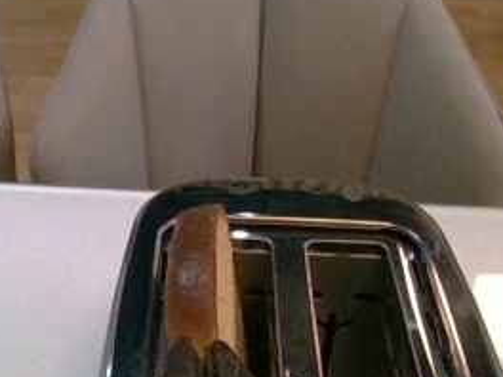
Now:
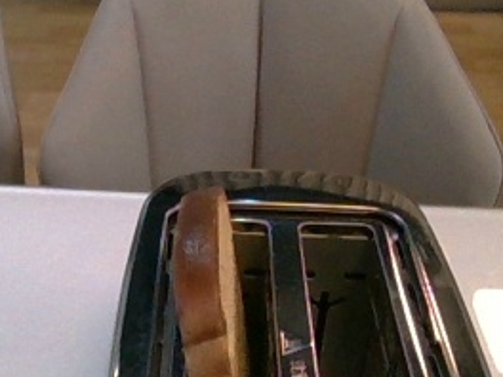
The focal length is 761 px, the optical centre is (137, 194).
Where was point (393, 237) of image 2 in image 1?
[408, 256]
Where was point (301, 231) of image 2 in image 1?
[308, 249]
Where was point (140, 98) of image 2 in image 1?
[136, 89]
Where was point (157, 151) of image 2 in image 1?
[154, 145]
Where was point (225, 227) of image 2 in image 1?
[224, 249]
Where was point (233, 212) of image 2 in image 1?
[233, 227]
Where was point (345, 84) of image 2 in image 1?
[351, 75]
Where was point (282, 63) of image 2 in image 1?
[285, 53]
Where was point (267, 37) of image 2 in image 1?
[270, 25]
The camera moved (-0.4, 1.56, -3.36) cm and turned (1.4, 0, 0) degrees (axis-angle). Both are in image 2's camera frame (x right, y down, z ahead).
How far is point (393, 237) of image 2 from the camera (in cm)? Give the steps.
Same point in image 1: (408, 256)
Lens distortion: small
Without the rotation = (408, 256) rotated by (-1.4, 0, 0) degrees = (409, 275)
Shift in y = 275 - 237 = 38 px
Pixels from centre = 275 - 194 = 81 px
Depth = (focal length × move down - pixels from centre × move ahead) / shift = (761 × 1.56 - 81 × (-3.36)) / 38 = (1187.16 - (-272.16)) / 38 = 1459.32 / 38 = 38.4 cm
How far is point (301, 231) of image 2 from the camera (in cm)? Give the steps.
Same point in image 1: (308, 249)
Lens distortion: small
Without the rotation = (308, 249) rotated by (-1.4, 0, 0) degrees = (308, 268)
Shift in y = 268 - 231 = 37 px
Pixels from centre = 268 - 194 = 74 px
Depth = (focal length × move down - pixels from centre × move ahead) / shift = (761 × 1.56 - 74 × (-3.36)) / 37 = (1187.16 - (-248.64)) / 37 = 1435.8 / 37 = 38.8 cm
